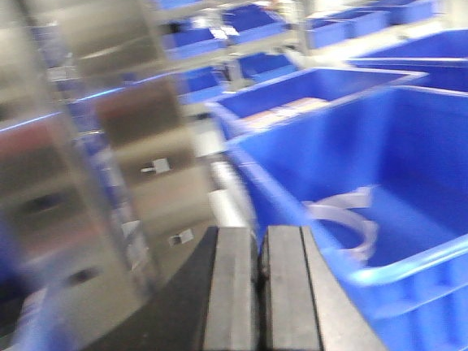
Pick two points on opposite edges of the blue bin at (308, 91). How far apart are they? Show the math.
Actual size ≈ 36.4 cm
Edges: (216, 118), (385, 70)
Apparent size = √((385 - 216)² + (118 - 70)²) = 176 px
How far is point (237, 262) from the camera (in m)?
0.09
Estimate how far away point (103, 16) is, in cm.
22.2
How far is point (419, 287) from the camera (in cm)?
26.2
